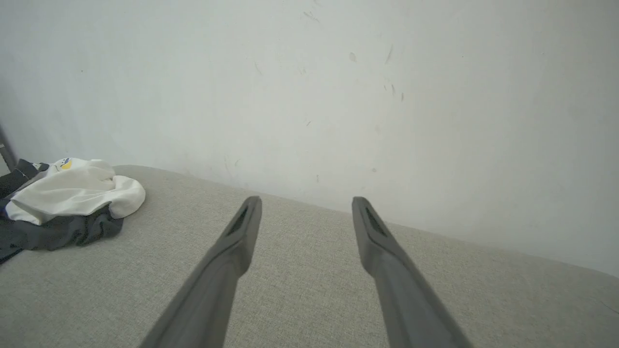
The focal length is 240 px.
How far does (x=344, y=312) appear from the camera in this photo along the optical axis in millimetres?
239

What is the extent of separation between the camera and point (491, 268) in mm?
313

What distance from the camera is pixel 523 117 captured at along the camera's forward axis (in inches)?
14.27

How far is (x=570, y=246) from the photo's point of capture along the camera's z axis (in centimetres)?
41.1

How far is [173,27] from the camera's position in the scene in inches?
20.56

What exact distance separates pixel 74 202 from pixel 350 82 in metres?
0.469

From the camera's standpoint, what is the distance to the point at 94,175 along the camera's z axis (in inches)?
15.16

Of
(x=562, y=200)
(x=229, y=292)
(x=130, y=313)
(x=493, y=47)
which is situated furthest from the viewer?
(x=562, y=200)

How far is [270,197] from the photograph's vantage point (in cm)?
46.0

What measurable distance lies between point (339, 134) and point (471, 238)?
1.124 ft

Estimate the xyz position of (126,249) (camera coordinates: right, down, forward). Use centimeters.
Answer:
(-23.2, 9.8, 30.3)

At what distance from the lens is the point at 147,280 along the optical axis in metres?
0.262

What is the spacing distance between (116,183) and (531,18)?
0.697 meters

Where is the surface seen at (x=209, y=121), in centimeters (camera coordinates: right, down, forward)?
(-24.4, -13.2, 59.9)

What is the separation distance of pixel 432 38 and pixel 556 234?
417mm

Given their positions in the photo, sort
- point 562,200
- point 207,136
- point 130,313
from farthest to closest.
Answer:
1. point 207,136
2. point 562,200
3. point 130,313

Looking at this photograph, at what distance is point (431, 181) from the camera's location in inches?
18.15

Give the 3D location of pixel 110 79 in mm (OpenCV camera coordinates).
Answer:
(-560, -268, 665)

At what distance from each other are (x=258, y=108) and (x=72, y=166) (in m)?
0.359

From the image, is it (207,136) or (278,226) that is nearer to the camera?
(278,226)

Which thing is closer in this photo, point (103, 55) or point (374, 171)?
point (374, 171)

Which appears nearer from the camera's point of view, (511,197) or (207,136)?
(511,197)

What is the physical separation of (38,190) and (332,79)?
0.481 meters
